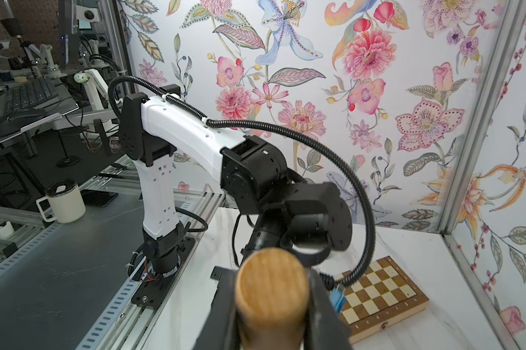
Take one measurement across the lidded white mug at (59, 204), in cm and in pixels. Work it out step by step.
Real span: about 11.8 cm
Edges: (53, 184), (66, 222)
Apparent span = sqrt((66 - 53)^2 + (222 - 184)^2) = 40 px
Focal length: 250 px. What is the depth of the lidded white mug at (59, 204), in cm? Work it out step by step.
Distance from the camera = focal length * real span / apparent span = 250 * 11.8 / 40 = 73.8 cm
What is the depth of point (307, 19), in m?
0.667
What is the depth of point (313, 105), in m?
0.752
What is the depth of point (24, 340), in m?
0.512
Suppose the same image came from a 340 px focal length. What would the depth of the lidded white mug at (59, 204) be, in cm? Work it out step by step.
Distance from the camera = focal length * real span / apparent span = 340 * 11.8 / 40 = 100.3 cm
